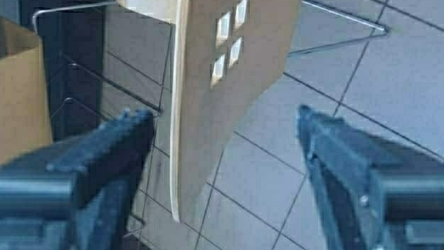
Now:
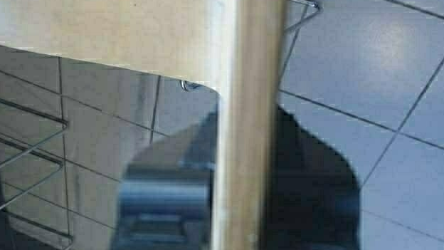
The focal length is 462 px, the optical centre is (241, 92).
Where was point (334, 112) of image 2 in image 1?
[388, 132]
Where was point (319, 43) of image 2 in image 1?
[381, 64]
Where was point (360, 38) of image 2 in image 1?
[417, 64]
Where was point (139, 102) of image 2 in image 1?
hidden
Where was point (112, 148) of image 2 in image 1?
hidden
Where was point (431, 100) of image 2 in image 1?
out of view
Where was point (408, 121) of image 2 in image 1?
out of view
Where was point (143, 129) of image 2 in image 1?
hidden
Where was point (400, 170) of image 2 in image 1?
out of view
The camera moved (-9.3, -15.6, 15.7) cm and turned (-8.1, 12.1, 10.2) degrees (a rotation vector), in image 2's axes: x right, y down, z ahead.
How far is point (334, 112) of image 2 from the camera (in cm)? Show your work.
Match in image 1: (388, 132)
Lens distortion: small
Corrected for the turn = (388, 132) rotated by (8.1, -12.1, -10.2) degrees = (285, 49)
Disparity in y = 49 - 112 = -63 px
Pixels from centre = 49 - 92 = -43 px
Depth = (focal length · move down - pixels from centre · move ahead) / disparity = (462 · (-15.6) - (-43) · 15.7) / (-63) = (-7207.2 - (-675.1)) / (-63) = -6532.1 / (-63) = 103.7 cm
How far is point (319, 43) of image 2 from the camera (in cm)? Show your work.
Match in image 1: (381, 64)
Lens distortion: small
Corrected for the turn = (381, 64) rotated by (8.1, -12.1, -10.2) degrees = (269, -16)
Disparity in y = -16 - 43 = -59 px
Pixels from centre = -16 - 92 = -108 px
Depth = (focal length · move down - pixels from centre · move ahead) / disparity = (462 · (-15.6) - (-108) · 15.7) / (-59) = (-7207.2 - (-1695.6)) / (-59) = -5511.6 / (-59) = 93.4 cm
